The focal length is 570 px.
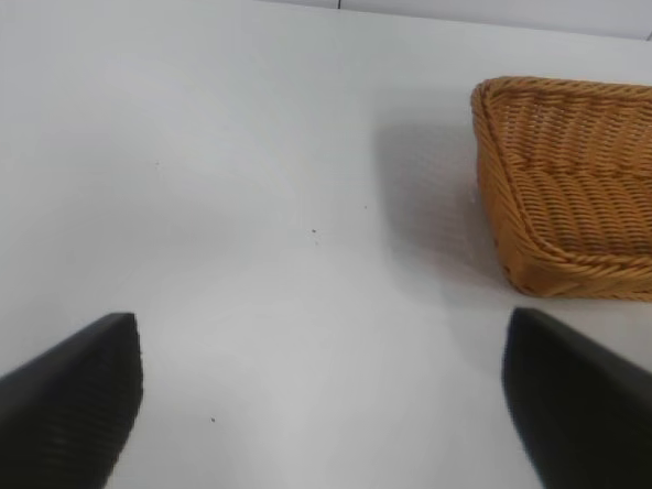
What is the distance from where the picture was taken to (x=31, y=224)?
1.415ft

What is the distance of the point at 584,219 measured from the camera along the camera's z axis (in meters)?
0.48

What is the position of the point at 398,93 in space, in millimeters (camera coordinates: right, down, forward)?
(74, -155, 578)

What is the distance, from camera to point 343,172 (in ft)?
1.65

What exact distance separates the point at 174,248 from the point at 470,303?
22.8 centimetres

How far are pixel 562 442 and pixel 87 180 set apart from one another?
0.44 meters

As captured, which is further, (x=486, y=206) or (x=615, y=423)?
(x=486, y=206)

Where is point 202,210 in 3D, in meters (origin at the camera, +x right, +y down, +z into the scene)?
(-0.100, -0.027, 0.458)

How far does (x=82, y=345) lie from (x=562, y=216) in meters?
0.45

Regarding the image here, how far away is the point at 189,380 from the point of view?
0.37 m

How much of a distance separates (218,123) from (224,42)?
0.409ft

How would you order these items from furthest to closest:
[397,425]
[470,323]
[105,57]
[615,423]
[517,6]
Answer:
[517,6] > [105,57] > [470,323] > [397,425] > [615,423]

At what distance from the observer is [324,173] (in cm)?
49.8

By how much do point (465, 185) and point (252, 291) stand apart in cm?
21.9

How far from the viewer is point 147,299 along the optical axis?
404 mm

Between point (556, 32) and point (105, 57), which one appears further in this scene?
point (556, 32)

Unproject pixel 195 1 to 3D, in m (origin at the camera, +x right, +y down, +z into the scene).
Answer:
(-0.145, -0.269, 0.629)

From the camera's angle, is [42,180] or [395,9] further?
[395,9]

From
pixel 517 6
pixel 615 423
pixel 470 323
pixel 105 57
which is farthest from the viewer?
pixel 517 6

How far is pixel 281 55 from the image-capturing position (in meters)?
0.59

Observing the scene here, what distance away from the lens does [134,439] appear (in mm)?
348

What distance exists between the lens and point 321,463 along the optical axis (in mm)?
350

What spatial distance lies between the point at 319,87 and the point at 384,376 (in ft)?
1.01
